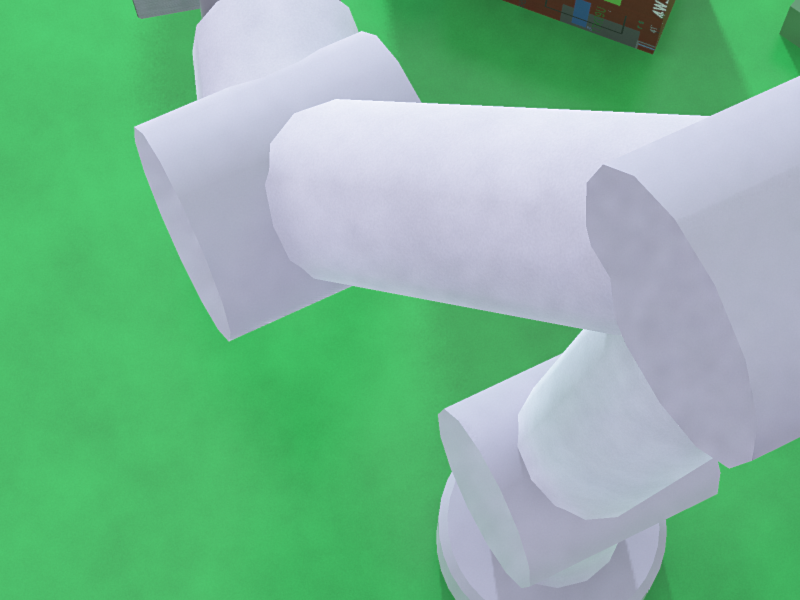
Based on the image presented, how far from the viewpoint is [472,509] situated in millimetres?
796

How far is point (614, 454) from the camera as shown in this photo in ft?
2.023

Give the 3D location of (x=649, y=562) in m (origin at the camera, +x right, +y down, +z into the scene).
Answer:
(0.115, 0.121, 0.859)

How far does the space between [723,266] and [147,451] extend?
538mm

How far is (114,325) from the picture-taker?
3.075 feet

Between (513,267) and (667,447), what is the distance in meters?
0.099

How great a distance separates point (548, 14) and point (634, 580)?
1.066 ft

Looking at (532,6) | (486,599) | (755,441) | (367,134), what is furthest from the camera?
(532,6)

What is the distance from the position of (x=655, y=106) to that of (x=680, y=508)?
0.982 ft

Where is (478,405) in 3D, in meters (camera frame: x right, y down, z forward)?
(0.032, 0.043, 0.751)

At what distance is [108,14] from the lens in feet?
3.309

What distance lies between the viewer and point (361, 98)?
0.627 meters

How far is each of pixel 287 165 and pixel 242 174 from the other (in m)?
0.017

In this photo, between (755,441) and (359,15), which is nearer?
(755,441)

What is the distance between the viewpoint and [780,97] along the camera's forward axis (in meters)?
0.452

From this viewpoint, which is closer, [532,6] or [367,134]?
[367,134]

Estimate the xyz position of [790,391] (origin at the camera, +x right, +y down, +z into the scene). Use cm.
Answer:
(9.0, 2.1, 42.7)

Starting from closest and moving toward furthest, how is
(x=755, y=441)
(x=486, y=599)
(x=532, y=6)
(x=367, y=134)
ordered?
(x=755, y=441), (x=367, y=134), (x=486, y=599), (x=532, y=6)

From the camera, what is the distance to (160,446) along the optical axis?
2.995ft

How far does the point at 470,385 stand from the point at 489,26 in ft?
0.685

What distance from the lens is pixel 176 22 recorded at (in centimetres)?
100.7

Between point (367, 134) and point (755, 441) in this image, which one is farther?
point (367, 134)

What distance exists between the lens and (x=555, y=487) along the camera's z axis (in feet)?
2.322
